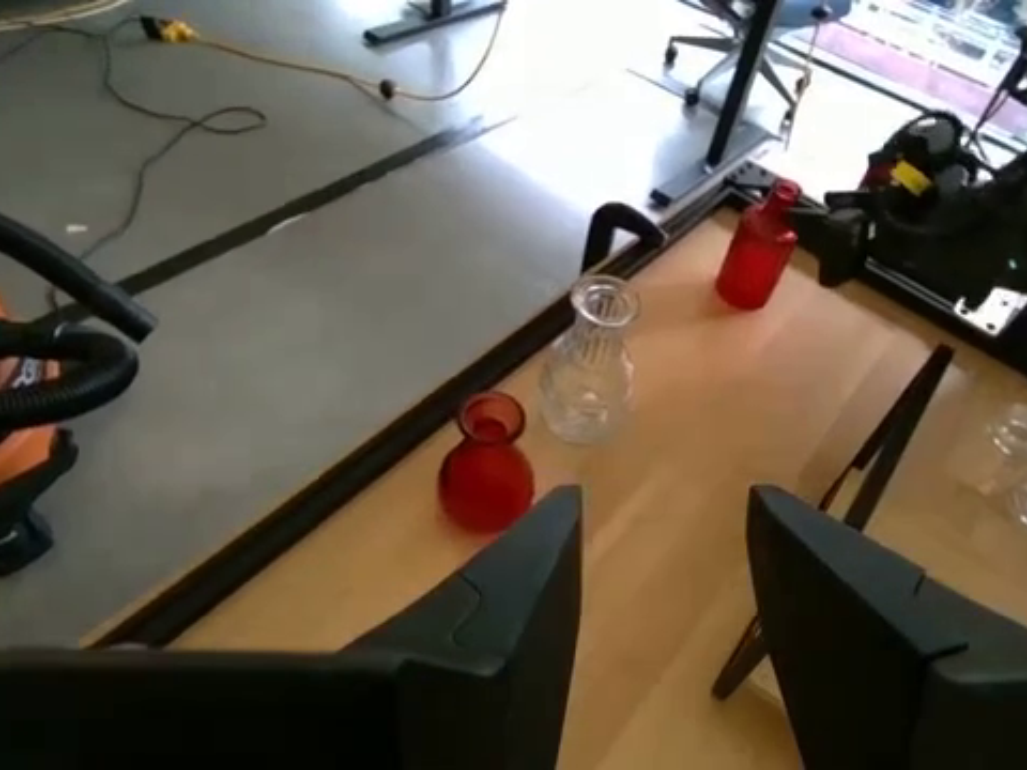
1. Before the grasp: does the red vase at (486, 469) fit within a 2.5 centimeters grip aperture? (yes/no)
no
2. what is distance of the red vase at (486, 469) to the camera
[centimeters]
45.8 centimeters
